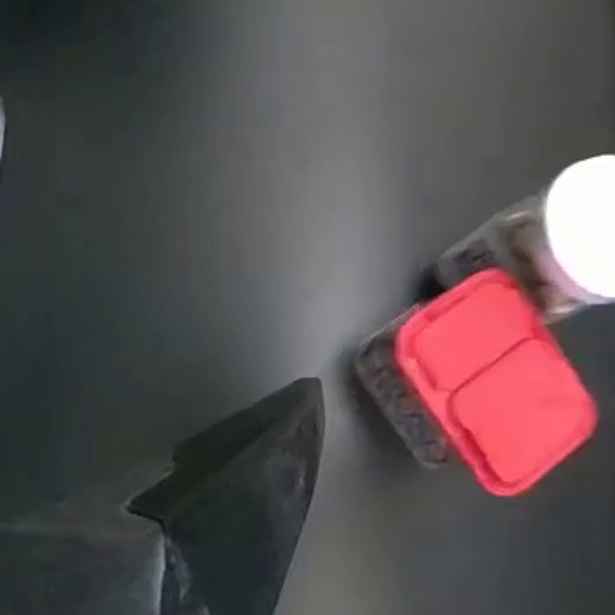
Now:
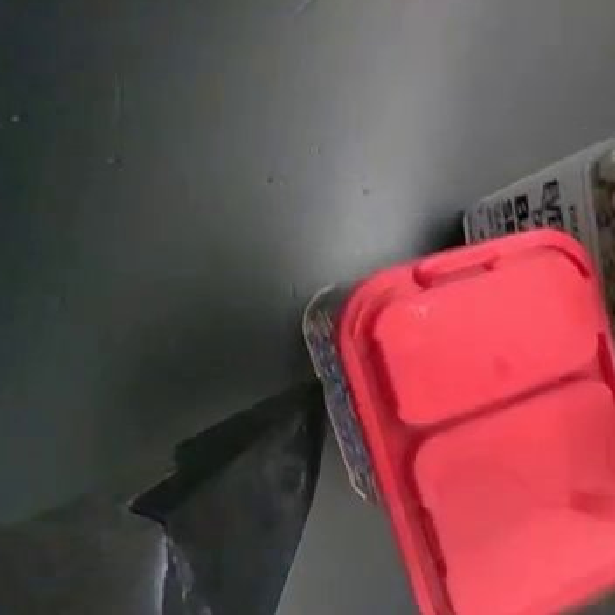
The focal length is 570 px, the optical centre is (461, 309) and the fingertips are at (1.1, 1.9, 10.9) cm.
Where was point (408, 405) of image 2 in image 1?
[441, 381]
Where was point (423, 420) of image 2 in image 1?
[452, 386]
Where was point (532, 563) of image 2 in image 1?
[530, 441]
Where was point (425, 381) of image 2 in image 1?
[447, 367]
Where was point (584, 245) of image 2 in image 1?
[508, 271]
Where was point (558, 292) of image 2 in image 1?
[499, 301]
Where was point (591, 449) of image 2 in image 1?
[542, 375]
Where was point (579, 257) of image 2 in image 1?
[505, 280]
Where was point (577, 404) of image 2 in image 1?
[528, 354]
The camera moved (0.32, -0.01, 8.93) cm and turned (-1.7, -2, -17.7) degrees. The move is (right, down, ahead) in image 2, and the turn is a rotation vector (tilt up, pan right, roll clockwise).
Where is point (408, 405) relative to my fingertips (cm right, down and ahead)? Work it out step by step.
In image 1: (441, 381)
Lens distortion: small
Corrected for the turn = (441, 381) rotated by (1.7, 2, 17.7) degrees = (442, 358)
Parallax in y = 358 − 405 = -47 px
Pixels from centre = 358 − 309 = 49 px
Depth = (focal length × move down − pixels from centre × move ahead) ÷ parallax = (570 × (-0.01) − 49 × 8.93) ÷ (-47) = (-5.7 − 437.57) ÷ (-47) = -443.27 ÷ (-47) = 9.4 cm
Right of the camera = (x − centre x) × depth ÷ focal length = (408 − 461) × 9.4 ÷ 570 = -0.9 cm
Down from the camera = (y − centre y) × depth ÷ focal length = (405 − 309) × 9.4 ÷ 570 = 1.6 cm
Offset = (right, down, depth) − fingertips = (-0.9, 1.6, 9.4) − (1.1, 1.9, 10.9) = (-2.0, -0.3, -1.5) cm
Between the fingers? yes
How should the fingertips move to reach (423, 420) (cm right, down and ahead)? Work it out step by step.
In image 1: (452, 386)
Lens distortion: small
Corrected for the turn = (452, 386) rotated by (1.7, 2, 17.7) degrees = (451, 366)
Parallax in y = 366 − 420 = -54 px
Pixels from centre = 366 − 309 = 57 px
Depth = (focal length × move down − pixels from centre × move ahead) ÷ parallax = (570 × (-0.01) − 57 × 8.93) ÷ (-54) = (-5.7 − 509.01) ÷ (-54) = -514.71 ÷ (-54) = 9.5 cm
Right of the camera = (x − centre x) × depth ÷ focal length = (423 − 461) × 9.5 ÷ 570 = -0.6 cm
Down from the camera = (y − centre y) × depth ÷ focal length = (420 − 309) × 9.5 ÷ 570 = 1.9 cm
Offset = (right, down, depth) − fingertips = (-0.6, 1.9, 9.5) − (1.1, 1.9, 10.9) = (-1.7, 0.0, -1.4) cm
Between the fingers? yes
